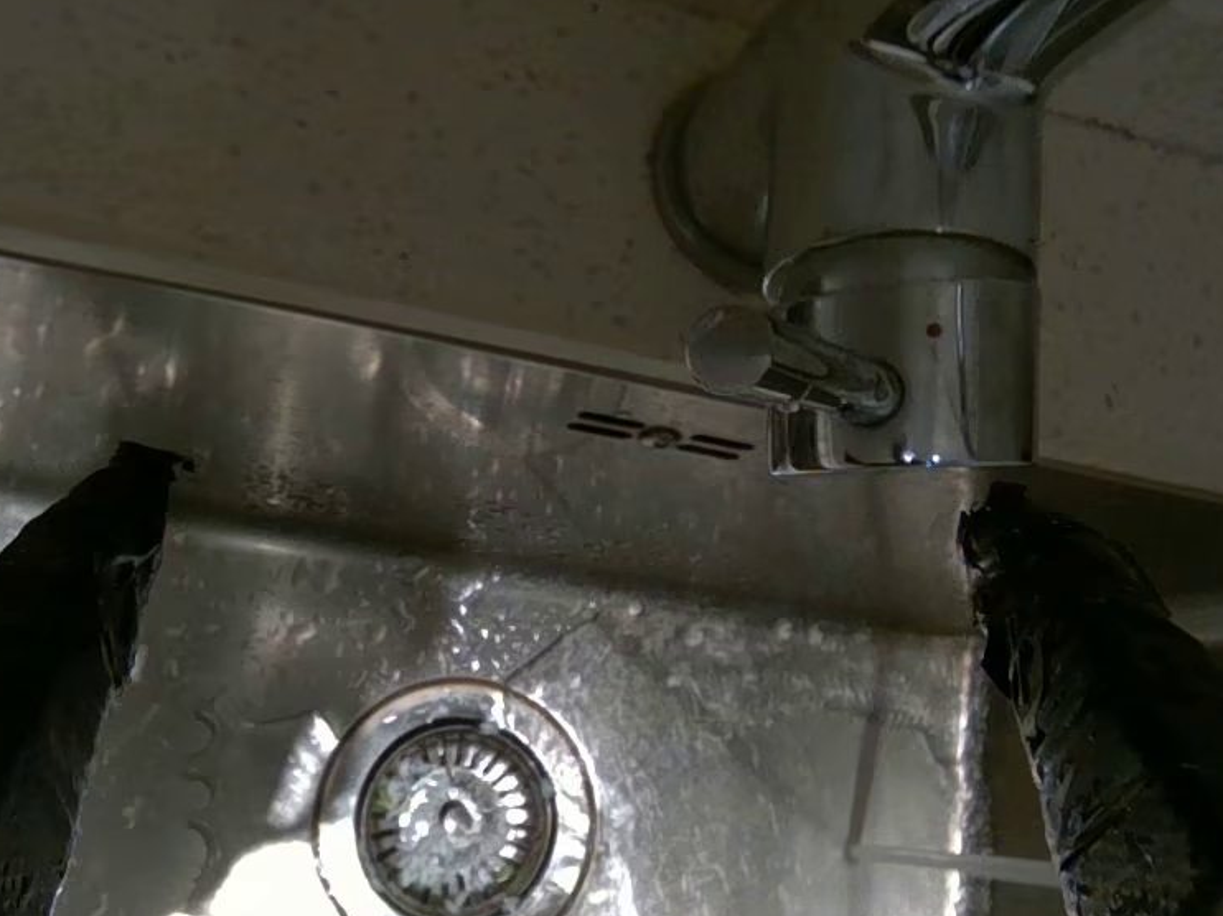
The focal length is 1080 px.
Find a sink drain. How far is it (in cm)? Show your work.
Location: (455, 794)
Opposite edges: (321, 806), (589, 842)
Size in the image = √((589 − 321)² + (842 − 806)²) = 270 px
Physical size ≈ 11.2 cm
Distance from the camera = focal length × physical size ÷ size in the image = 1080 × 11.2 ÷ 270 = 44.8 cm
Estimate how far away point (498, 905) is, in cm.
43.9
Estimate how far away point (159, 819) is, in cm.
41.1
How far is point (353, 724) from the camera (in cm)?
43.2
